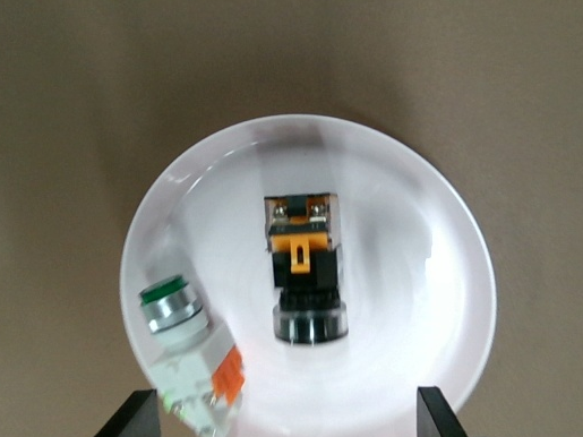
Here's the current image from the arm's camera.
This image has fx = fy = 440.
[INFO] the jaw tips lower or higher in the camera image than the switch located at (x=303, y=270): Lower
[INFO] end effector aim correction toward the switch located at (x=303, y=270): Right 0.006m, then up 0.044m
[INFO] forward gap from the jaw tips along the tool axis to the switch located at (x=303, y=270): 0.021m
